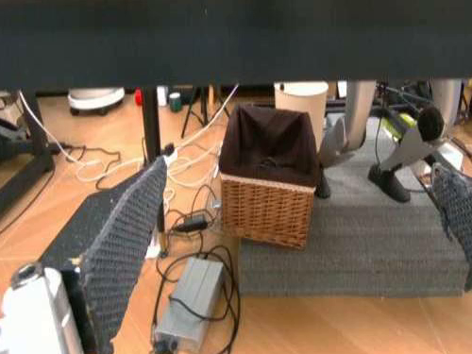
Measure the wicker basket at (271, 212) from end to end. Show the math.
Physical size ≈ 28.4 cm
Endpoints: (223, 205), (310, 218)
Size in pixels = √((310 − 223)² + (218 − 205)²) = 88 px
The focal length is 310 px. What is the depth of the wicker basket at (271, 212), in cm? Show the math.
Depth = focal length × physical size / size in pixels = 310 × 28.4 / 88 = 100.0 cm
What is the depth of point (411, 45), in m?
0.17
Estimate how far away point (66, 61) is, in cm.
17.2
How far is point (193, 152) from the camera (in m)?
1.81
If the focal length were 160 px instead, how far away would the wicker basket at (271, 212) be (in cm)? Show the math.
Depth = focal length × physical size / size in pixels = 160 × 28.4 / 88 = 51.6 cm
